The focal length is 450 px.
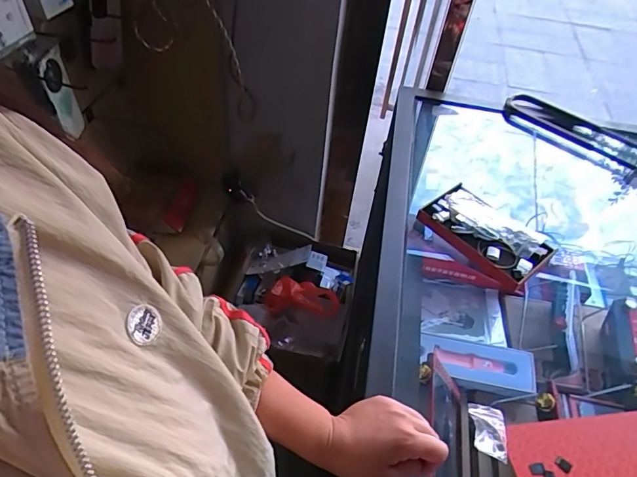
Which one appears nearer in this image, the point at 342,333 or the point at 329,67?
the point at 329,67

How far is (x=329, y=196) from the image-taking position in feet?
4.948

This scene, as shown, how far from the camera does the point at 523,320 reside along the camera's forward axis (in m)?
0.884

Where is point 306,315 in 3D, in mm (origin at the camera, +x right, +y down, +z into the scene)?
(-33, 210, 1229)

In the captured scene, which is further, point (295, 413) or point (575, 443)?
point (575, 443)

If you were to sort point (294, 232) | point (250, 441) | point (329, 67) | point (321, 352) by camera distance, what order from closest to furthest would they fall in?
1. point (250, 441)
2. point (329, 67)
3. point (321, 352)
4. point (294, 232)

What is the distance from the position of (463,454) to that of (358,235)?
1232 millimetres

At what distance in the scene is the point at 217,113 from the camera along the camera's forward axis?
102.8 centimetres

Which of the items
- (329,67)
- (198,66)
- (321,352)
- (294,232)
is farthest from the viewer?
(294,232)

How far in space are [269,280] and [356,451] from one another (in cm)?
87.3

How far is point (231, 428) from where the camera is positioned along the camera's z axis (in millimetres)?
319

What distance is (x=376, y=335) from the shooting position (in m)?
0.570

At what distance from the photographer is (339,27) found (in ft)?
3.148

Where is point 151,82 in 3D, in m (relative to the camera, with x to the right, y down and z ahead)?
(-0.350, -0.327, 0.947)

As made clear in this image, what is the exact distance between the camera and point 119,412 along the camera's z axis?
20.7 cm

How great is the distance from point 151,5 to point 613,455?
3.049ft

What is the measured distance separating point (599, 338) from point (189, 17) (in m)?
0.962

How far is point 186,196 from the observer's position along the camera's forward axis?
1.192 m

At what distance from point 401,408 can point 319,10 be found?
0.839 metres

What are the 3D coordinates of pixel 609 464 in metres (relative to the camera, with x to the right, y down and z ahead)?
(0.304, 0.236, 0.472)

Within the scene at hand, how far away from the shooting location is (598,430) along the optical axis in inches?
19.62

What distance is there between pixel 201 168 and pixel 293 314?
45.5 centimetres

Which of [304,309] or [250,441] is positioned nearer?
[250,441]
